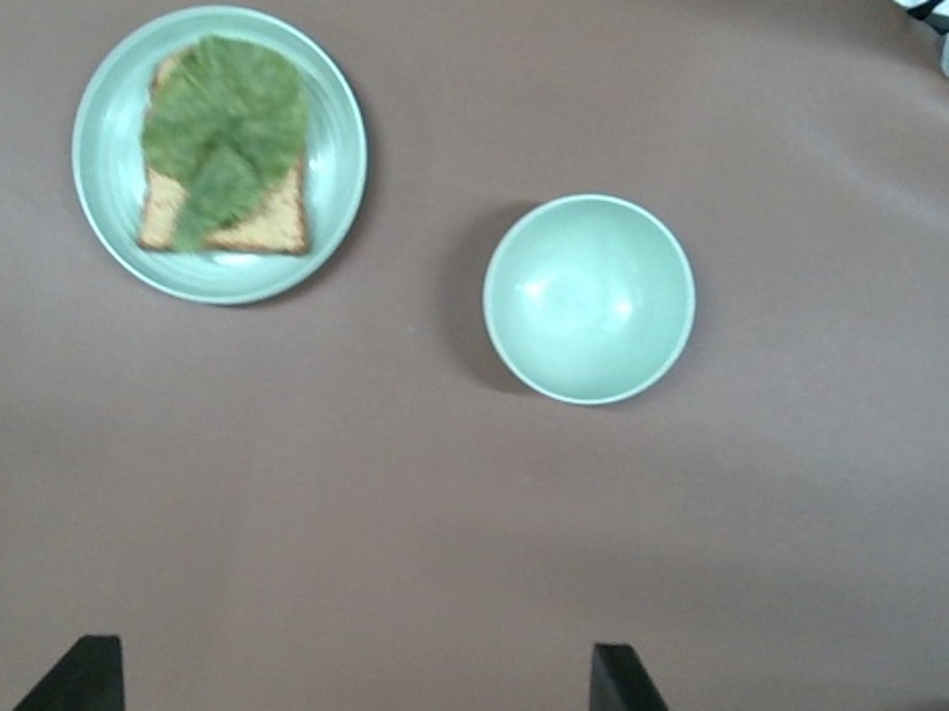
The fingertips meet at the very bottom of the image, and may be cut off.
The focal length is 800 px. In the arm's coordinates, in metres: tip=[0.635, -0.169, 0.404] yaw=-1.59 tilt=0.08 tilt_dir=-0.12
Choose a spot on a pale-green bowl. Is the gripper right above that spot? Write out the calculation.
Pale-green bowl: pixel (591, 279)
Going straight down, the gripper lands at: (391, 465)
Gap right in the picture ≈ 0.142 m
Gap up in the picture ≈ 0.129 m
Picture right, in the arm's axes = (cos(yaw), sin(yaw)) = (cos(-1.59), sin(-1.59)) = (-0.019, -1.000)
Picture up, in the arm's axes = (-sin(yaw), cos(yaw)) = (1.000, -0.019)
Move = gap right * picture right + gap up * picture up = 0.142 * (-0.019, -1.000) + 0.129 * (1.000, -0.019) = (0.126, -0.144) m
Target = tip + move = (0.635, -0.169) + (0.126, -0.144) = (0.761, -0.313) m
Distance to move = sqrt(0.126^2 + (-0.144)^2) = 0.191 m
Lined up (within 0.02 m)? 0.191 >= 0.02, so no
